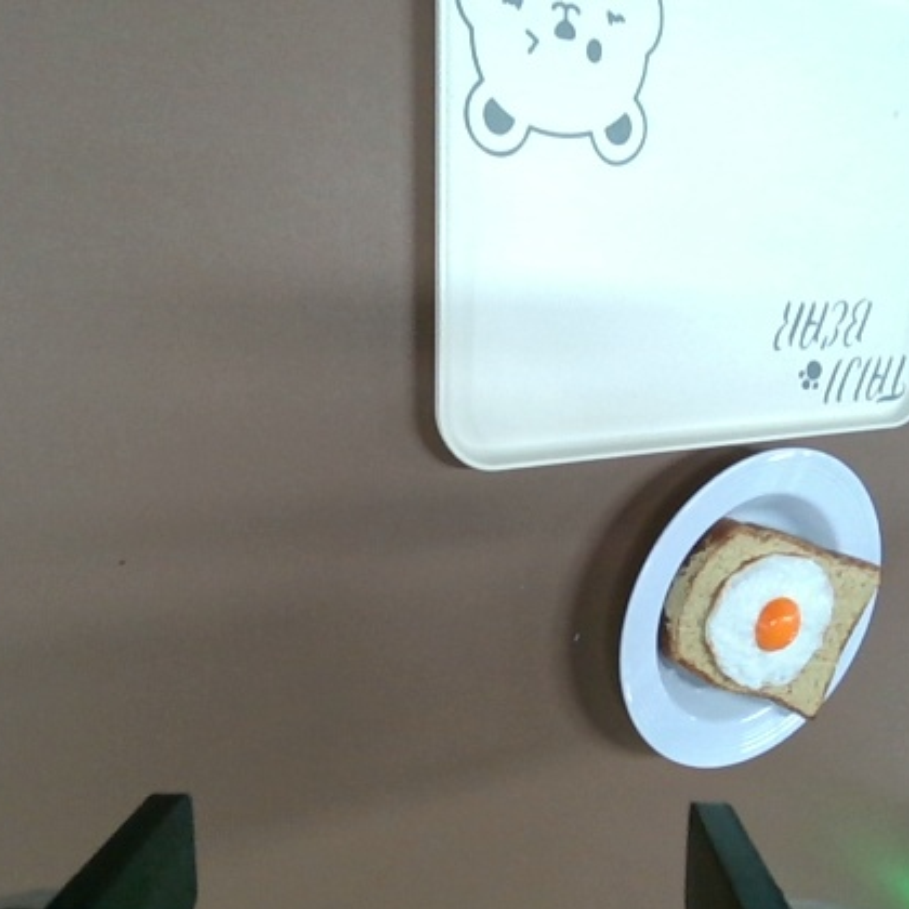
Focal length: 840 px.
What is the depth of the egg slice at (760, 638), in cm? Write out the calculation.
Real size ≈ 8.9 cm
Edge pixels: (741, 685), (795, 558)
Size in the image = √((795 − 741)² + (685 − 558)²) = 138 px
Distance = focal length × real size ÷ size in the image = 840 × 8.9 ÷ 138 = 54.2 cm
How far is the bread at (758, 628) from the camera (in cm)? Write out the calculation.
Real size ≈ 10.6 cm
Edge pixels: (736, 691), (791, 536)
Size in the image = √((791 − 736)² + (691 − 536)²) = 164 px
Distance = focal length × real size ÷ size in the image = 840 × 10.6 ÷ 164 = 54.3 cm
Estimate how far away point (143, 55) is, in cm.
32.8
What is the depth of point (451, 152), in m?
0.392
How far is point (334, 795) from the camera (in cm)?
46.9
